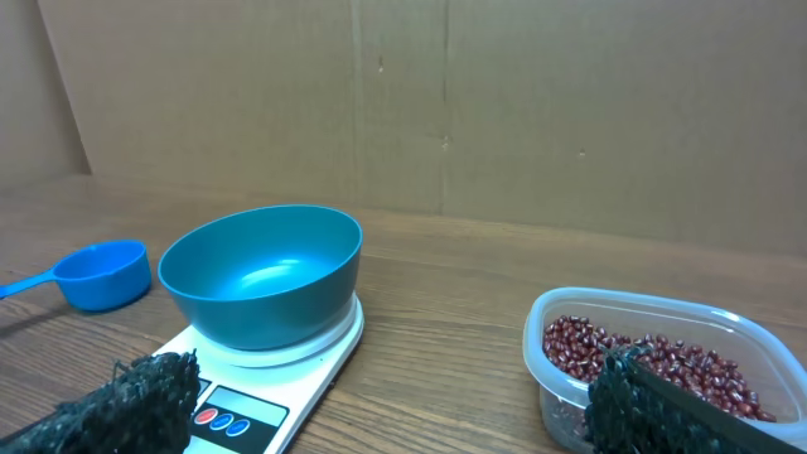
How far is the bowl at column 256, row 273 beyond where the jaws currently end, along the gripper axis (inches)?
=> Close to 11.3 inches.
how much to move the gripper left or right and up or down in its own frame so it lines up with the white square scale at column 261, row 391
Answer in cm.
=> It's 10.5 centimeters to the left and 17.0 centimeters down.
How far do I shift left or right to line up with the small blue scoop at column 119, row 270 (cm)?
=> Should be 30.0 centimeters to the left.
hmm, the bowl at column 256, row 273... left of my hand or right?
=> Left.
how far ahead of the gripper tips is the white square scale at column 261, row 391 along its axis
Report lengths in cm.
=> The white square scale at column 261, row 391: 15.4 centimeters.
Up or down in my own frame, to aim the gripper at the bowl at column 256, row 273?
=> In the tool frame, the vertical direction toward the bowl at column 256, row 273 is down.
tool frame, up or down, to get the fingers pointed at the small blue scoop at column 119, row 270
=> In the tool frame, the vertical direction toward the small blue scoop at column 119, row 270 is down.
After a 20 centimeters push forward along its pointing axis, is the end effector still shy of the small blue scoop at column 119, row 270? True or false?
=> True.
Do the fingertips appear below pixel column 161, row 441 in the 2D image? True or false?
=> False.
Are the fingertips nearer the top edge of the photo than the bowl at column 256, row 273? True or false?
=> False.
